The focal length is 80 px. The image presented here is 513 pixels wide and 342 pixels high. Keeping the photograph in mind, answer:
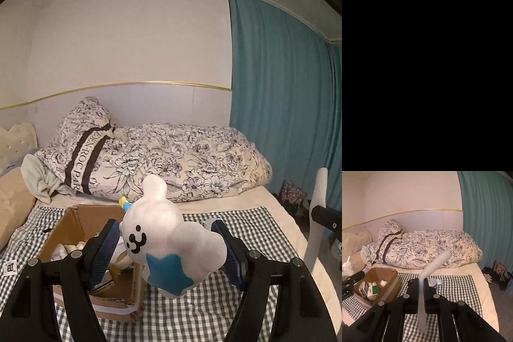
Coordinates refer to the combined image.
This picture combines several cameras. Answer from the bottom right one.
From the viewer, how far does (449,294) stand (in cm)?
45.5

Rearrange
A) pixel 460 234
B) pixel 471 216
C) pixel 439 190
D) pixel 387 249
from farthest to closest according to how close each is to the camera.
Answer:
1. pixel 471 216
2. pixel 439 190
3. pixel 460 234
4. pixel 387 249

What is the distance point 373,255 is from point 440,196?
128.3 cm

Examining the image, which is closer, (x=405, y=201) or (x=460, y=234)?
(x=460, y=234)

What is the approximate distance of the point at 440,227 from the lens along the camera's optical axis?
1263 mm

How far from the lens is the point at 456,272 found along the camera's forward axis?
652mm

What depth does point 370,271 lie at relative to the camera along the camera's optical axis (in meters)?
0.473

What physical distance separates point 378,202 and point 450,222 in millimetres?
1514

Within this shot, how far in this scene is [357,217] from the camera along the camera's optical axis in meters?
1.139

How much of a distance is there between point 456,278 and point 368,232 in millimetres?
2005

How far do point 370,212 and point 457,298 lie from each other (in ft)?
7.112

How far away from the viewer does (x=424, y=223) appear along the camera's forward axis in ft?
4.209

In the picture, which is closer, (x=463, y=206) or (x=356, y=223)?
(x=463, y=206)

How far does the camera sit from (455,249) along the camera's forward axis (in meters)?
0.729

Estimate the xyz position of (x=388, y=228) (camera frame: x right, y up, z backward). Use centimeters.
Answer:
(-52.5, 38.3, -96.3)

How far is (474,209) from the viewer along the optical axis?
1030 mm

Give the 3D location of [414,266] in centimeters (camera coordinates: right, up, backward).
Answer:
(-11.3, -8.8, -70.3)
